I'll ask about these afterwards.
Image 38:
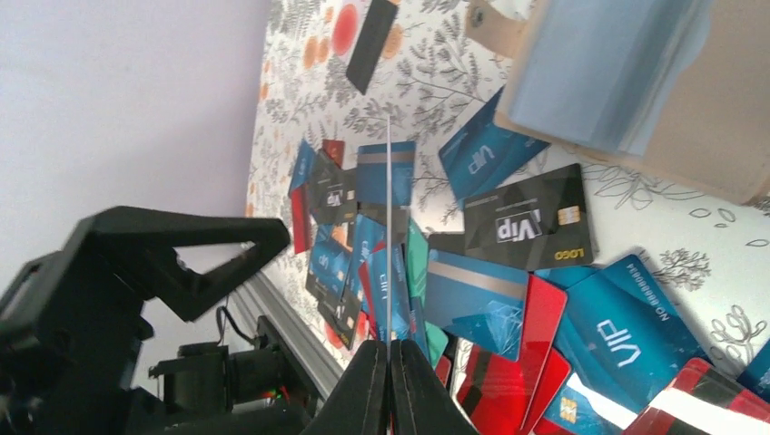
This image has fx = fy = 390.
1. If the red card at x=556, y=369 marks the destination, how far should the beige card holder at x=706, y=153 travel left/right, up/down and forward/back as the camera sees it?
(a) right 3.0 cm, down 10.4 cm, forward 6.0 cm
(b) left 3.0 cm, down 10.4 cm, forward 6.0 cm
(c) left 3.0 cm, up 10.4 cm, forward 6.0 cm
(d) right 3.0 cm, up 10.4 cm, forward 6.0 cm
b
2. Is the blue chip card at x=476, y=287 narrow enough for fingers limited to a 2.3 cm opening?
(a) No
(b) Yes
a
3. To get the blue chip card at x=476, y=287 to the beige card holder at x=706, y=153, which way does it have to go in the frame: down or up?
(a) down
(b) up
b
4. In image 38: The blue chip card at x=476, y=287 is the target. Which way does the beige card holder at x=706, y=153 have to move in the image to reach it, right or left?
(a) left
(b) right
a
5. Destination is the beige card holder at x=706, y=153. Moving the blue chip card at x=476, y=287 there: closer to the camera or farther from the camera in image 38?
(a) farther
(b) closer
b
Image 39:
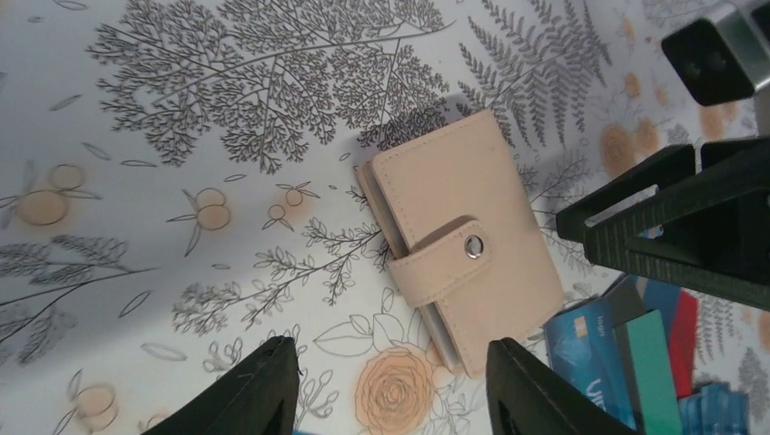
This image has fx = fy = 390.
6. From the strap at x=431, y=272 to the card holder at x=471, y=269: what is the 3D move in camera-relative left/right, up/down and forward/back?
right 1.8 cm, up 0.0 cm, forward 0.8 cm
